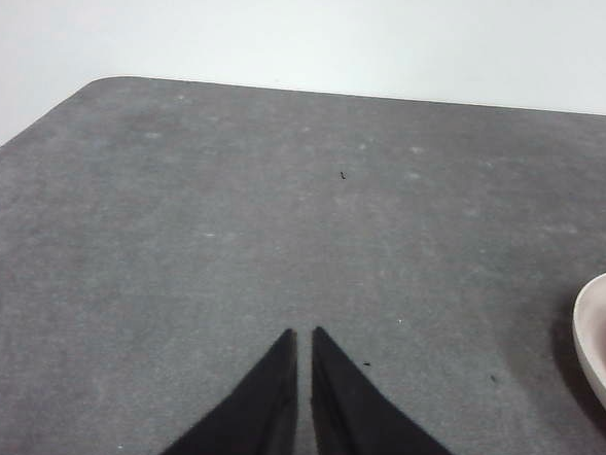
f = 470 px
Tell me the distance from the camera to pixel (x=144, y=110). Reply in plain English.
By my estimate, pixel (x=144, y=110) is 58.9 cm from the camera.
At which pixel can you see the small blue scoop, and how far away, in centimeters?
I can't tell, because I don't see any small blue scoop.
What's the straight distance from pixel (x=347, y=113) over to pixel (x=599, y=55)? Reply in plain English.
The actual distance between pixel (x=347, y=113) and pixel (x=599, y=55) is close to 38.5 cm.
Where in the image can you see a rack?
I can't find the rack in this picture.
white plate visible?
Yep
